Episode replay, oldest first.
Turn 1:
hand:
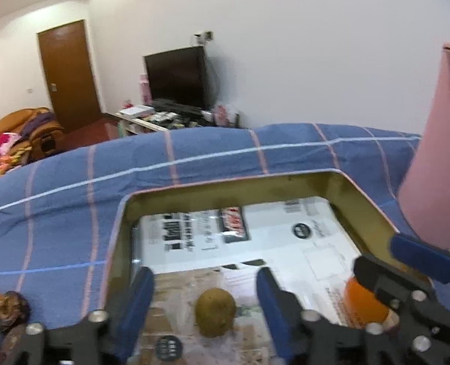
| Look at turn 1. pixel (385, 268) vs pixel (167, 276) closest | pixel (385, 268) |
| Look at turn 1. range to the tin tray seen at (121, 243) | 5.7 inches |
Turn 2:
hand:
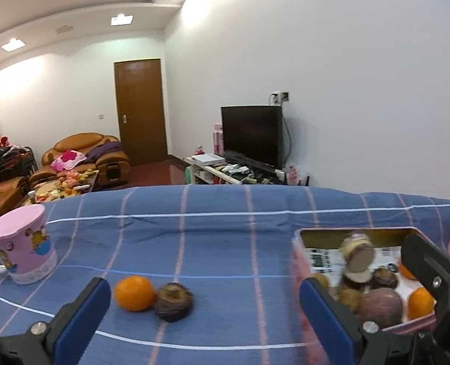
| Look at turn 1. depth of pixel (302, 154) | 9.3 inches |
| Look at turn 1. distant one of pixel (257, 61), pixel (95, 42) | pixel (95, 42) |
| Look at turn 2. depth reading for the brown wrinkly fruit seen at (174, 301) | 7.0 inches |
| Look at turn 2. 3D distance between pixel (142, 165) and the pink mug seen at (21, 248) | 164.4 inches |
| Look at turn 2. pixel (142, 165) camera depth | 162.4 inches |
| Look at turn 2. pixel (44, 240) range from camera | 8.8 inches |
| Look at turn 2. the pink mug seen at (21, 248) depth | 7.3 inches |
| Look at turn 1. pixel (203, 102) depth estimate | 56.3 inches |
